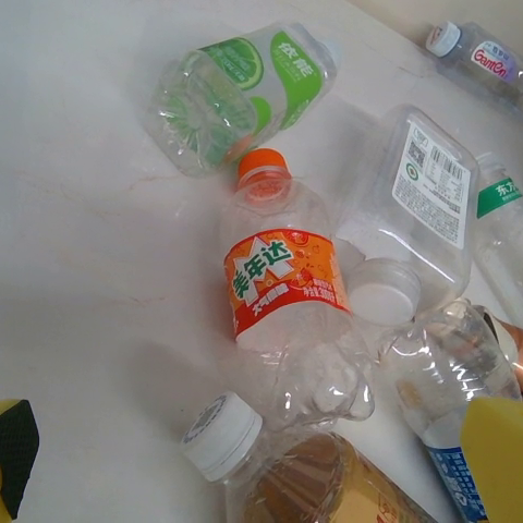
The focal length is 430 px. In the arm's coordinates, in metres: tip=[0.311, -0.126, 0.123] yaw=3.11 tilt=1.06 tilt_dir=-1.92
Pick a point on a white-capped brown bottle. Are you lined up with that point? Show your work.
White-capped brown bottle: at (327, 479)
Where the gripper would land, going straight down: (122, 461)
Error right in the picture ≈ 0.059 m
Error up in the picture ≈ -0.009 m
Picture right, in the arm's axes = (cos(yaw), sin(yaw)) = (cos(3.11), sin(3.11)) = (-1.000, 0.032)
Picture up, in the arm's axes = (-sin(yaw), cos(yaw)) = (-0.032, -1.000)
Move = error right × picture right + error up × picture up = 0.059 × (-1.000, 0.032) + (-0.009) × (-0.032, -1.000) = (-0.059, 0.011) m
Target = tip + move = (0.311, -0.126) + (-0.059, 0.011) = (0.252, -0.115) m
Length of the move = √((-0.059)² + 0.011²) = 0.060 m
Lined up (within 0.02 m)? 0.060 ≥ 0.02, so no
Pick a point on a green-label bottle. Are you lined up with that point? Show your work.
Green-label bottle: at (240, 93)
Where the gripper would land, going straight down: (122, 461)
Error right in the picture ≈ 0.023 m
Error up in the picture ≈ 0.171 m
Picture right, in the arm's axes = (cos(yaw), sin(yaw)) = (cos(3.11), sin(3.11)) = (-1.000, 0.032)
Picture up, in the arm's axes = (-sin(yaw), cos(yaw)) = (-0.032, -1.000)
Move = error right × picture right + error up × picture up = 0.023 × (-1.000, 0.032) + 0.171 × (-0.032, -1.000) = (-0.028, -0.170) m
Target = tip + move = (0.311, -0.126) + (-0.028, -0.170) = (0.283, -0.296) m
Length of the move = √((-0.028)² + (-0.170)²) = 0.172 m
Lined up (within 0.02 m)? 0.172 ≥ 0.02, so no
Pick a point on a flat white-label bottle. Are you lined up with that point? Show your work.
Flat white-label bottle: at (425, 185)
Where the gripper would land, going straight down: (122, 461)
Error right in the picture ≈ 0.163 m
Error up in the picture ≈ 0.166 m
Picture right, in the arm's axes = (cos(yaw), sin(yaw)) = (cos(3.11), sin(3.11)) = (-1.000, 0.032)
Picture up, in the arm's axes = (-sin(yaw), cos(yaw)) = (-0.032, -1.000)
Move = error right × picture right + error up × picture up = 0.163 × (-1.000, 0.032) + 0.166 × (-0.032, -1.000) = (-0.168, -0.161) m
Target = tip + move = (0.311, -0.126) + (-0.168, -0.161) = (0.143, -0.287) m
Length of the move = √((-0.168)² + (-0.161)²) = 0.233 m
Lined up (within 0.02 m)? 0.233 ≥ 0.02, so no
